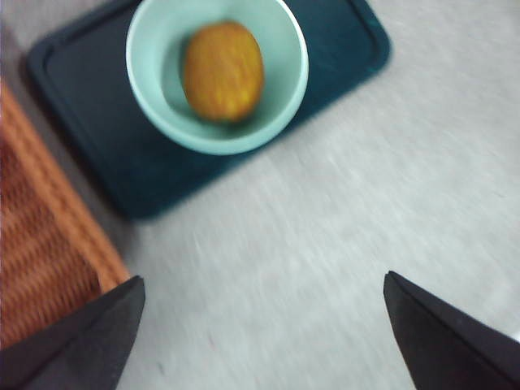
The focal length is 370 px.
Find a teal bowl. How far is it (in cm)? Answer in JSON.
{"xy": [155, 49], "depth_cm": 26.8}
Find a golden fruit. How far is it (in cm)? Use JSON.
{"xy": [223, 72], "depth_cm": 26.3}
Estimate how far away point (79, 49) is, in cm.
29.4
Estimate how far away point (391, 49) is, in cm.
32.2
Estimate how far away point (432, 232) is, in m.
0.320
